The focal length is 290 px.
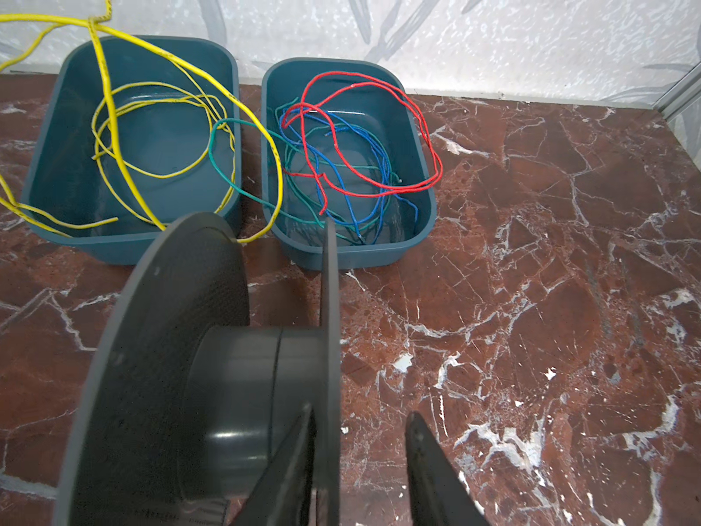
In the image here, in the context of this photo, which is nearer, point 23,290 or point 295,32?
point 23,290

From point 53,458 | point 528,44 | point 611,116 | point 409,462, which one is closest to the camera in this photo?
point 409,462

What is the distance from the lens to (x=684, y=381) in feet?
1.036

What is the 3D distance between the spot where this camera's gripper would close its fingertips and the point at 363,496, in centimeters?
19.6

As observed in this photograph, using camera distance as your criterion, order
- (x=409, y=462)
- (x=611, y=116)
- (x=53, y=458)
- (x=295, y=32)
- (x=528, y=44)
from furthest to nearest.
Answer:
(x=611, y=116), (x=528, y=44), (x=295, y=32), (x=53, y=458), (x=409, y=462)

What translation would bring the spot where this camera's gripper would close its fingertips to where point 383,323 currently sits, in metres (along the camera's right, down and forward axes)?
(0.032, 0.007, 0.208)

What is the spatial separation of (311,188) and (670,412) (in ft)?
1.478

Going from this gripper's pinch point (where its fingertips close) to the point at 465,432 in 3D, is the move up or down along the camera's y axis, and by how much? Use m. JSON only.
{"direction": "down", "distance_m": 0.096}

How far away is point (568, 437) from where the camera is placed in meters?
0.279

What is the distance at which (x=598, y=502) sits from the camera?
10.20 inches

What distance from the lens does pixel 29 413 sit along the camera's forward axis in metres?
0.240

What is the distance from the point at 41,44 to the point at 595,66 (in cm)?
82.3

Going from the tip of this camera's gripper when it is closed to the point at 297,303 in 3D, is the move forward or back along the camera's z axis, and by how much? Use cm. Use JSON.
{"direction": "forward", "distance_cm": 20.6}

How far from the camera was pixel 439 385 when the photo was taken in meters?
0.284

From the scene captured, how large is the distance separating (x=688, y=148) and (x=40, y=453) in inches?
39.05

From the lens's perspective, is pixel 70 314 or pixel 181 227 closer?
pixel 181 227

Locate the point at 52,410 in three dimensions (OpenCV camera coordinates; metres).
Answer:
(-0.237, 0.109, 0.242)

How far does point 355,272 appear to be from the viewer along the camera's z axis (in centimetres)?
32.1

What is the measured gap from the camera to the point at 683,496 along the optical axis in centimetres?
26.9

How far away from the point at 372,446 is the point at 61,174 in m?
0.358

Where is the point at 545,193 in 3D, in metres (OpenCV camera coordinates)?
(0.274, -0.092, 0.406)

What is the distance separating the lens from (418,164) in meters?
0.312

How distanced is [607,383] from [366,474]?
269 millimetres

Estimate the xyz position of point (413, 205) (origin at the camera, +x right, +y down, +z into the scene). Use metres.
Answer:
(0.067, -0.056, 0.310)

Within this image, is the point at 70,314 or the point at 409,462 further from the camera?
the point at 70,314

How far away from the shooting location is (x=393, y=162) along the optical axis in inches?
14.73

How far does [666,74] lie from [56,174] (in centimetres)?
90.2
